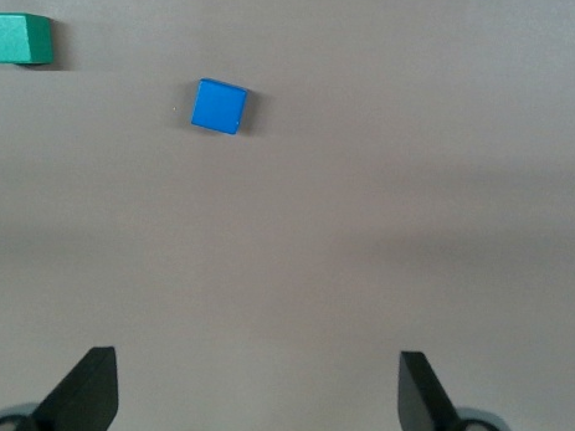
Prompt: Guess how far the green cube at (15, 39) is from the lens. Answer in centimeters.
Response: Approximately 47.7 cm.

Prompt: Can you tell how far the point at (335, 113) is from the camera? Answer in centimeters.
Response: I'd estimate 55.2 cm.

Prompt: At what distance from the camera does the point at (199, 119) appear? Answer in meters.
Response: Looks like 0.507 m.

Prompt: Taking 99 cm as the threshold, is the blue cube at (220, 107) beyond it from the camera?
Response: No

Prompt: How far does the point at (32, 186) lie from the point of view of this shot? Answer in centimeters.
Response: Around 56.9 cm.

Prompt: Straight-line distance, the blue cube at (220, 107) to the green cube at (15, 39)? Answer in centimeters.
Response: About 21.6 cm.

